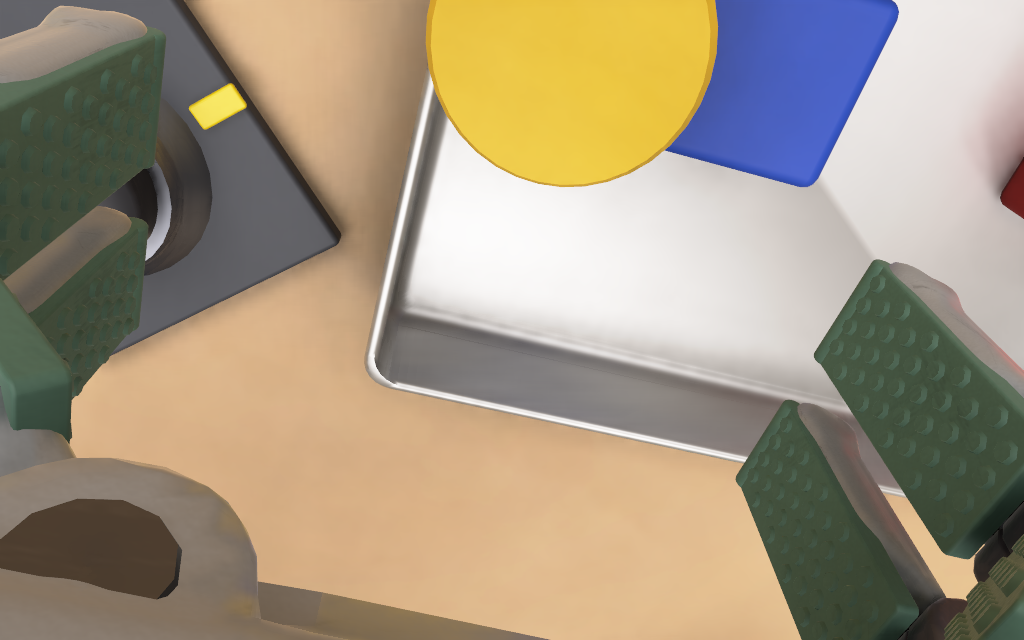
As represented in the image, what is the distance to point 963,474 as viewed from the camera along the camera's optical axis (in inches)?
3.84

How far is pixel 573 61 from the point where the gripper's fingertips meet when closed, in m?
0.06

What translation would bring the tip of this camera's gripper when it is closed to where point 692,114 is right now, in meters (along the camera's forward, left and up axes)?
(0.032, -0.040, 0.038)

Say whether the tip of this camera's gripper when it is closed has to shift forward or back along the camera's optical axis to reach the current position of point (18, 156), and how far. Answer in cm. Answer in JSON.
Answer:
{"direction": "back", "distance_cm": 5.1}

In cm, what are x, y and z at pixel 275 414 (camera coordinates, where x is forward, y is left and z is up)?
(30.0, 9.2, -3.7)

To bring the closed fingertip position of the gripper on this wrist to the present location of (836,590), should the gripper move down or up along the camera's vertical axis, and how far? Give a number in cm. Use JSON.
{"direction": "down", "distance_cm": 4.5}

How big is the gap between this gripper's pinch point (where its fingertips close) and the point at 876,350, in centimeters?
6.0

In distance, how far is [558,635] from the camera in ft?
1.21

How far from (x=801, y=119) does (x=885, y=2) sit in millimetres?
31

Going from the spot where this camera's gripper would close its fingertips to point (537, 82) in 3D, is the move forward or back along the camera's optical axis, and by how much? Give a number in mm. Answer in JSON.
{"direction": "forward", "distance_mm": 30}

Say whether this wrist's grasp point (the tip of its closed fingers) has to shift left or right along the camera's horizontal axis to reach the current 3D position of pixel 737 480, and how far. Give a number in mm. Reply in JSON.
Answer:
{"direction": "right", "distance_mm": 46}

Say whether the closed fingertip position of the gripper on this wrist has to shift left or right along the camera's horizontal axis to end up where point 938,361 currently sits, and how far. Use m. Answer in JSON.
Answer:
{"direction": "right", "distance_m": 0.061}

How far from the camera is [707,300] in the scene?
0.892 feet

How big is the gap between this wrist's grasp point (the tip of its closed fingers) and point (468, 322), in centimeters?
14.5

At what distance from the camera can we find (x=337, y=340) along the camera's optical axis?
28.3 centimetres

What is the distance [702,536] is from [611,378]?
109 mm

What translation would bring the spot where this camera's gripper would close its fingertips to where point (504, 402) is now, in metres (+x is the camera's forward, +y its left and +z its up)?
(0.115, 0.000, -0.031)

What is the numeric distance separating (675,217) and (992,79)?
0.10 metres

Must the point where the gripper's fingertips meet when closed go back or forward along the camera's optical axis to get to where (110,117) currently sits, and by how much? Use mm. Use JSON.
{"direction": "back", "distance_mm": 33}

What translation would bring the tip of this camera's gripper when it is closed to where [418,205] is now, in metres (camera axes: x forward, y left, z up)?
(0.121, 0.028, 0.032)
